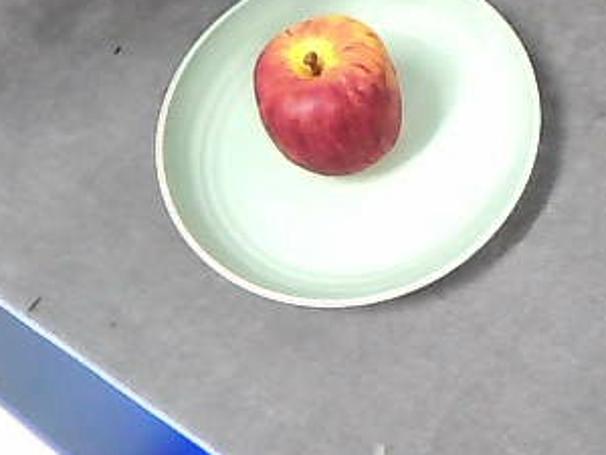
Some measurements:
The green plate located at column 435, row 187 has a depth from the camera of forty-seven centimetres.
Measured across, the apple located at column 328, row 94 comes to seven centimetres.
